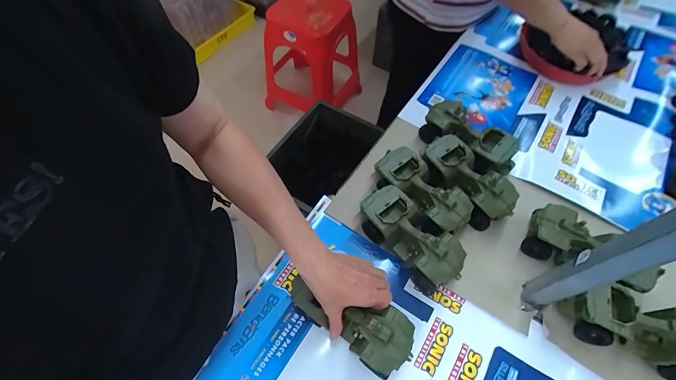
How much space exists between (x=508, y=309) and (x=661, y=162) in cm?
53.2

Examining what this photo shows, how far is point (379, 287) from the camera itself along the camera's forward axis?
433 mm

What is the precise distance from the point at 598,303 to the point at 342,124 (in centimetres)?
93.0

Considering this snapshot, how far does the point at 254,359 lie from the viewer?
47.3 centimetres

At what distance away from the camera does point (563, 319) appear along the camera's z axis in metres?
0.491

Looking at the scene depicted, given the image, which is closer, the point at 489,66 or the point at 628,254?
the point at 628,254

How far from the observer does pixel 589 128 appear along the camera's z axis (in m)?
0.704

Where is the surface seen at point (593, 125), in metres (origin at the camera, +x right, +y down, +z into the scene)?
(0.564, -0.142, 0.713)

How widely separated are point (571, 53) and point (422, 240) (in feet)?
1.816

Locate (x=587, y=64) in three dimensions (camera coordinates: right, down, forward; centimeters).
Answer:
(53.4, -27.0, 69.3)

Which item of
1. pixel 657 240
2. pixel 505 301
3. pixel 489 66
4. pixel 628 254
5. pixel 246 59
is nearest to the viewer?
pixel 657 240

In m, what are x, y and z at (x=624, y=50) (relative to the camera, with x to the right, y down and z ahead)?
(0.665, -0.323, 0.752)

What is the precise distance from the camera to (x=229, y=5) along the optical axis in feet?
6.091

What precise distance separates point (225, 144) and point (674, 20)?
4.152 ft

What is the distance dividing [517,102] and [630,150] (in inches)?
9.57

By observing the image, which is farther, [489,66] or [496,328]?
[489,66]

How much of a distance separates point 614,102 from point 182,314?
0.976m

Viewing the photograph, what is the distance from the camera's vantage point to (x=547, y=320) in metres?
0.503

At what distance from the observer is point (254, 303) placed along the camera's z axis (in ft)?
1.674

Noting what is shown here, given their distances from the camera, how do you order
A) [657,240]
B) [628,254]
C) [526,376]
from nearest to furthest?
[657,240], [628,254], [526,376]

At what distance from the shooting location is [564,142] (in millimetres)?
694

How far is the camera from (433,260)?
1.577 ft

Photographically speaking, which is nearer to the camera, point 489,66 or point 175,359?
point 175,359
